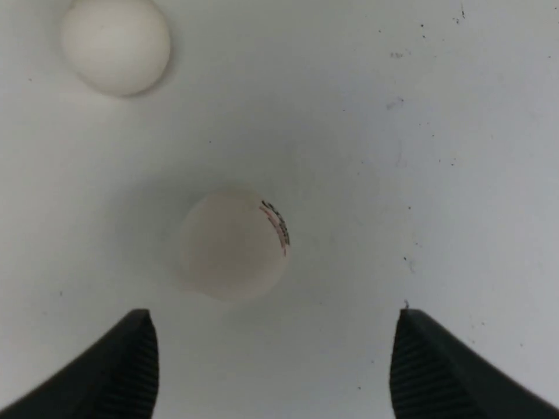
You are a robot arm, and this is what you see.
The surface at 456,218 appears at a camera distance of 26 cm.
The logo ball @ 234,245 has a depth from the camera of 21 cm.
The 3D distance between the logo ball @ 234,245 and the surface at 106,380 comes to 13 cm.
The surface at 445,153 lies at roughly 27 cm from the camera.
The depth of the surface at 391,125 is 26 cm.
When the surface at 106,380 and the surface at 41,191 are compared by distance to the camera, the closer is the surface at 106,380.
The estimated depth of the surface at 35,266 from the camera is 18 cm.
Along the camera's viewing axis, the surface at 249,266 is 21 cm out.
